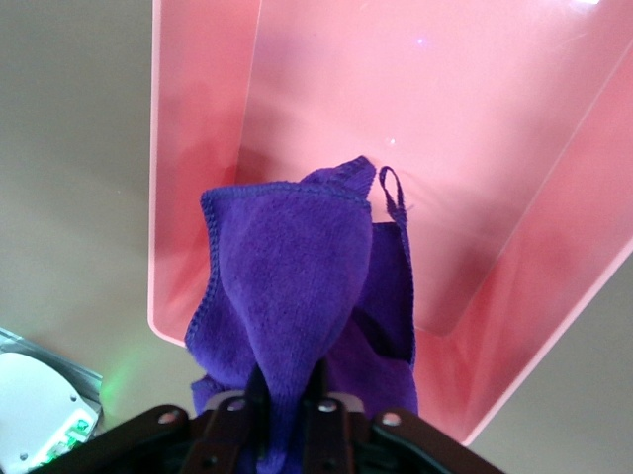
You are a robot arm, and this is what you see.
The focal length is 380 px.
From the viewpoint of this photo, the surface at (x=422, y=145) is 27.3 cm away.
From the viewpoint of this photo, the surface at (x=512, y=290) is 27.0 cm away.
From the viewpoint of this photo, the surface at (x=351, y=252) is 15.9 cm away.
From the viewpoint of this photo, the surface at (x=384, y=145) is 27.8 cm away.
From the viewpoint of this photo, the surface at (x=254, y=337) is 14.0 cm away.
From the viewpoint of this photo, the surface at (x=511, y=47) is 23.4 cm away.
